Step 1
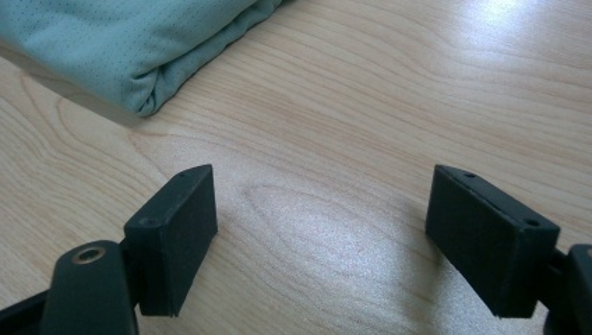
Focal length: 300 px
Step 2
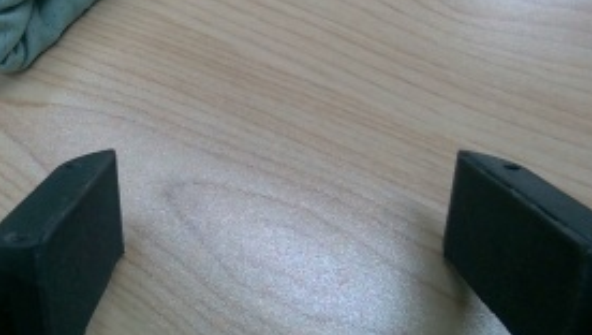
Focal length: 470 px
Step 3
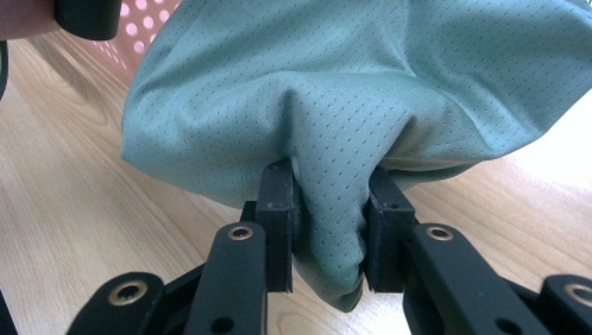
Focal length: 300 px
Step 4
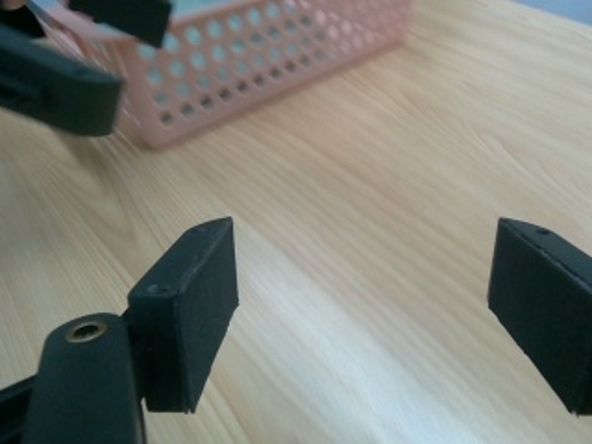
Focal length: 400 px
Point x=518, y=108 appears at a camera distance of 31.0 cm.
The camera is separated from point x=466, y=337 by 18.3 cm.
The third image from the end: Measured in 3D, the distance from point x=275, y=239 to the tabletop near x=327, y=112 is 3.8 cm.
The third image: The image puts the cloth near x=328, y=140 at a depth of 8.1 cm.
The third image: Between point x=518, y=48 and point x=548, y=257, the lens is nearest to point x=518, y=48.
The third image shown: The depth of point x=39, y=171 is 22.2 cm.
